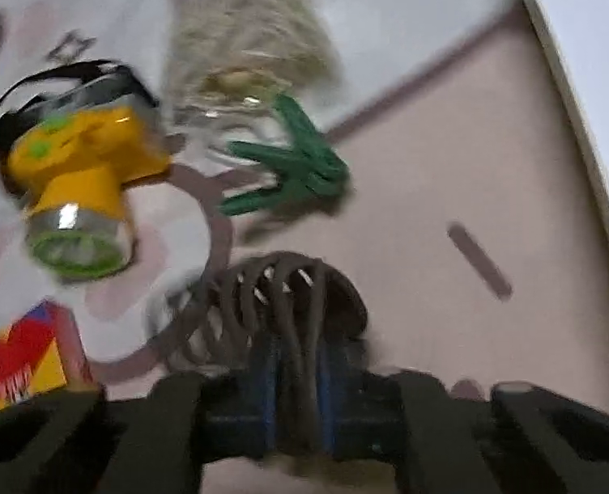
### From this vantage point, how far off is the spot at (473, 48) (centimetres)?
Approximately 25.3 centimetres.

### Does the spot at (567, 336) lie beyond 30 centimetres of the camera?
No.

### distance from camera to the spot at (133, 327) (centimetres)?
Approximately 25.6 centimetres.

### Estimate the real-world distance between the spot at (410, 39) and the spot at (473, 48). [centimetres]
Approximately 3.0 centimetres.

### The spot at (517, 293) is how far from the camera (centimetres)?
Approximately 20.9 centimetres.

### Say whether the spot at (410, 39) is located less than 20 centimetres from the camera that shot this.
No.

